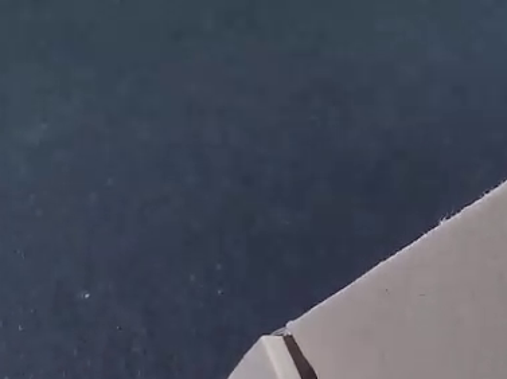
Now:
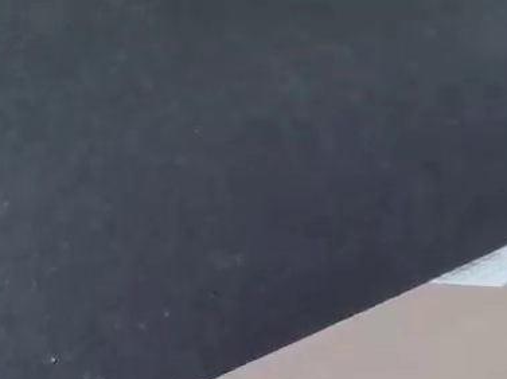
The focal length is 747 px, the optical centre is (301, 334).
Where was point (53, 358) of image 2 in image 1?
[86, 294]
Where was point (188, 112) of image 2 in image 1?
[244, 65]
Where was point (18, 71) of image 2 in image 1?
out of view
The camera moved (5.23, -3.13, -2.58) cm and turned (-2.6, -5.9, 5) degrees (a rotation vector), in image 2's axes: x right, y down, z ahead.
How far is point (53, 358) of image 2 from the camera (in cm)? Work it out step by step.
Match in image 1: (86, 294)
Lens distortion: too large to triangulate
Estimated depth ≈ 30.8 cm
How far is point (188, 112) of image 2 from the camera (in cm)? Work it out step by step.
Match in image 1: (244, 65)
Lens distortion: too large to triangulate
Estimated depth ≈ 36.0 cm
